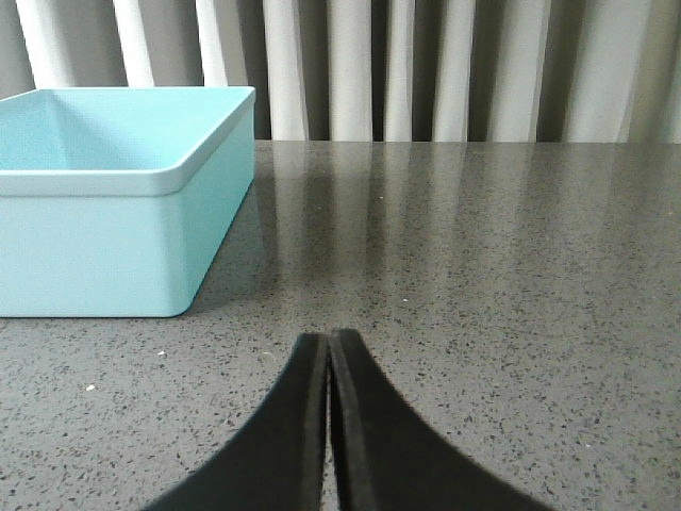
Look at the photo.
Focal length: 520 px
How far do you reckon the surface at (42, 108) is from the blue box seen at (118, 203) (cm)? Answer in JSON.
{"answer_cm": 34.1}
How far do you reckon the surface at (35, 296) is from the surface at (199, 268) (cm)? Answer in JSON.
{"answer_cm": 10.4}
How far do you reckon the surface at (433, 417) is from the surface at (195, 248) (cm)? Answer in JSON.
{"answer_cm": 19.8}
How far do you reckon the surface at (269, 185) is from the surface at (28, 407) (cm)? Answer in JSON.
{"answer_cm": 36.1}
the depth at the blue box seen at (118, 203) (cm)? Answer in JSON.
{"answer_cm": 31.1}
